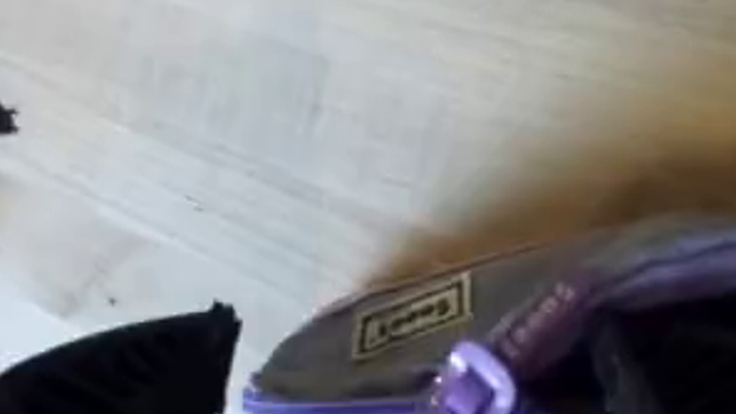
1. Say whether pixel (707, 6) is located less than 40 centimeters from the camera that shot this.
Yes
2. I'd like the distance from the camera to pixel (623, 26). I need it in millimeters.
Roughly 297 millimeters
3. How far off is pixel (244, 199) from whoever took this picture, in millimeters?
Roughly 351 millimeters
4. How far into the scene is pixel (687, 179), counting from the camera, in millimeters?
Roughly 285 millimeters
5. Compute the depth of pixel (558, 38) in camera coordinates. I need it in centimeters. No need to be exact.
Roughly 31 centimeters
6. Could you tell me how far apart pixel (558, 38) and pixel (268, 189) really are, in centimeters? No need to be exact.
Roughly 12 centimeters
